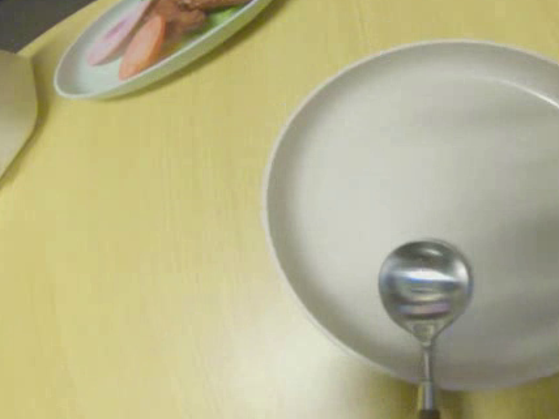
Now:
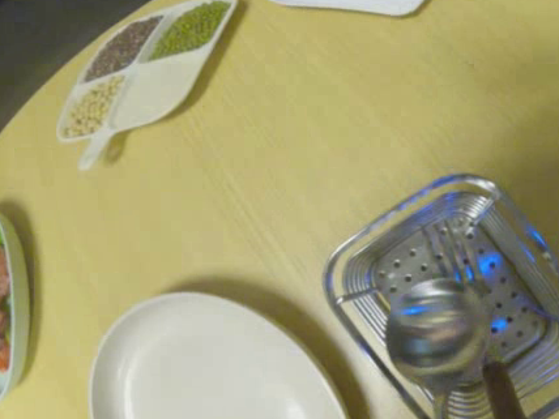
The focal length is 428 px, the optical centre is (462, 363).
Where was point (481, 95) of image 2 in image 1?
out of view
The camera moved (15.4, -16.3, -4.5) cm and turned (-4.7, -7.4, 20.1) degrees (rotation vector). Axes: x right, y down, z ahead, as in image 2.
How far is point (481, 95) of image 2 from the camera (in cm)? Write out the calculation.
Same point in image 1: out of view, so can't triangulate
Estimated depth ≈ 22.0 cm
